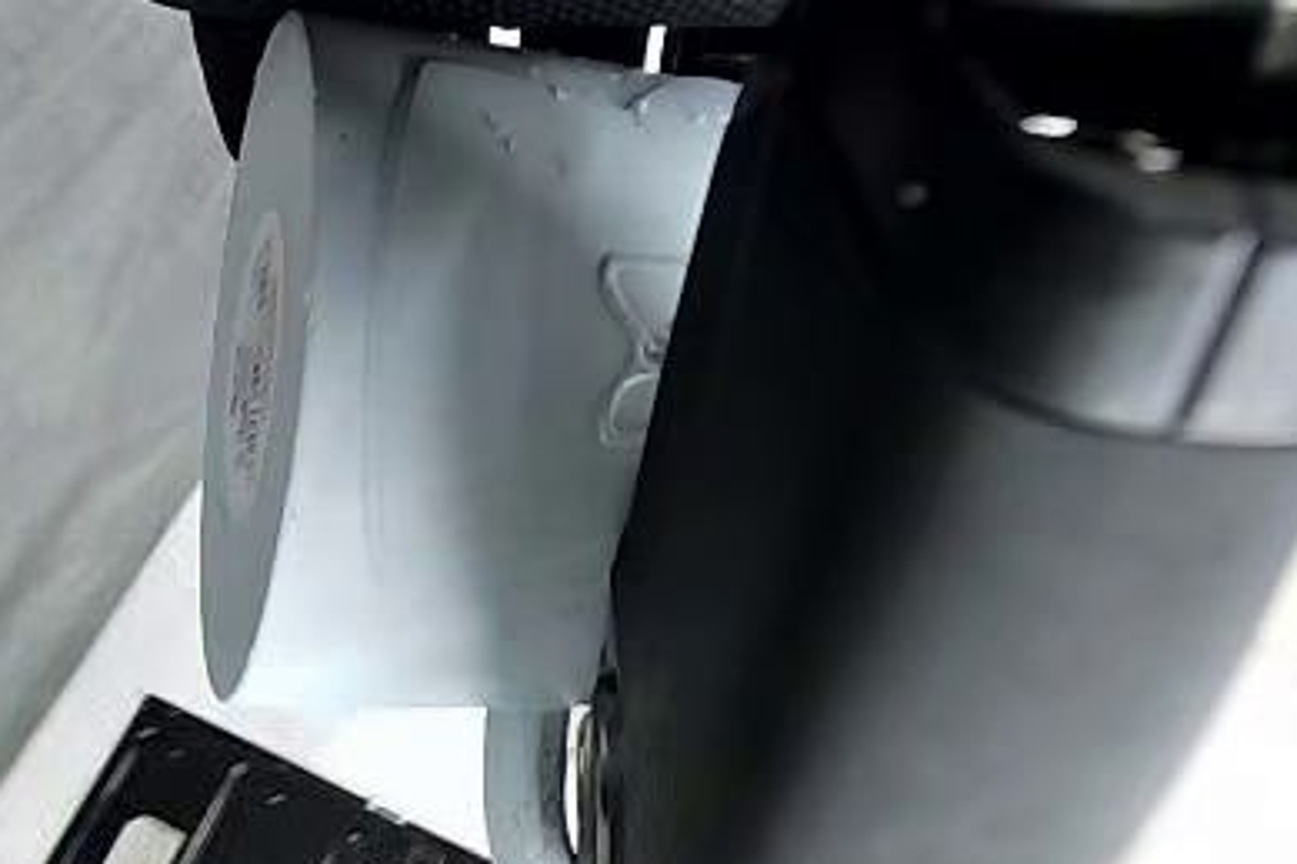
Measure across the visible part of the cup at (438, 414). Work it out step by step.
True size ~ 5.3 cm
Edges: (391, 706), (500, 44)
Apparent size = sqrt((500 - 391)**2 + (706 - 44)**2) = 671 px
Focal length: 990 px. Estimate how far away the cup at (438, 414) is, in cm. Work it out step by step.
Depth = focal length * true size / apparent size = 990 * 5.3 / 671 = 7.8 cm
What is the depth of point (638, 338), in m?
0.074
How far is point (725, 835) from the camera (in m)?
0.055
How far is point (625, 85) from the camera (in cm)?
8.4
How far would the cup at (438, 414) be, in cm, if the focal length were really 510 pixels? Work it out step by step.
Depth = focal length * true size / apparent size = 510 * 5.3 / 671 = 4.0 cm
